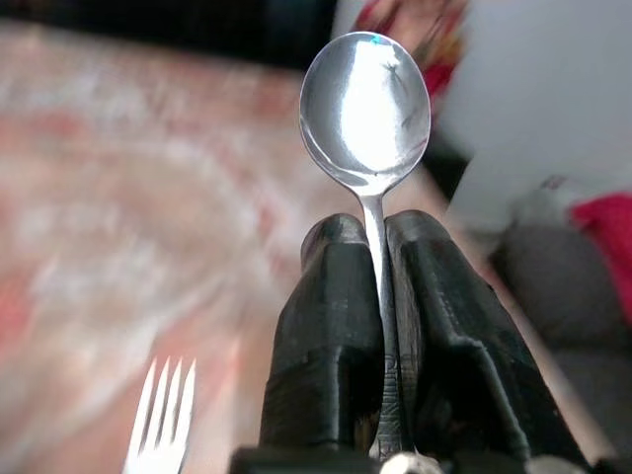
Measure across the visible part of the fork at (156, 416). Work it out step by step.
Physical span: about 2.8 cm
Edges: (137, 412), (191, 424)
Span in pixels = sqrt((191 - 137)^2 + (424 - 412)^2) = 55 px
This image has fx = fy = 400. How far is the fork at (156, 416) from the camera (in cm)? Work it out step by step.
Depth = focal length * physical span / span in pixels = 400 * 2.8 / 55 = 20.4 cm
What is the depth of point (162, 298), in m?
0.265
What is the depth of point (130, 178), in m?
0.385
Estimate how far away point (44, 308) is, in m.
0.239
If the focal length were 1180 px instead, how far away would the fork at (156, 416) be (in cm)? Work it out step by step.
Depth = focal length * physical span / span in pixels = 1180 * 2.8 / 55 = 60.1 cm
